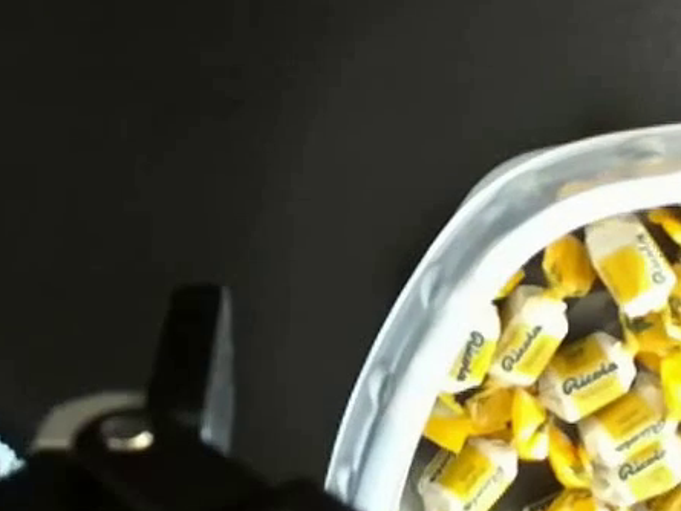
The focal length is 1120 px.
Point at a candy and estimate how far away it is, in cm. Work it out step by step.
Pixel: (585, 377)
Endpoints: (544, 400), (630, 350)
Span in the image = sqrt((630 - 544)**2 + (400 - 350)**2) = 99 px
Actual span ~ 2.4 cm
Depth = focal length * actual span / span in the image = 1120 * 2.4 / 99 = 27.2 cm
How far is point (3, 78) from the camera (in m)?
0.227
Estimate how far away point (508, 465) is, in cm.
28.0
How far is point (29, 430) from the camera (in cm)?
26.8
